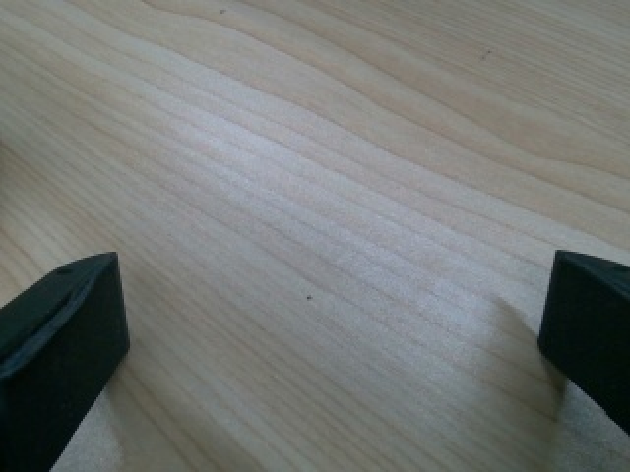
pixel [83, 107] depth (from camera): 15 centimeters
Distance (pixel [566, 223], pixel [589, 400]): 5 centimeters
distant one of pixel [566, 223], pixel [589, 400]: pixel [566, 223]
pixel [353, 215] observed depth: 13 centimeters
viewer distance to pixel [258, 378]: 11 centimeters
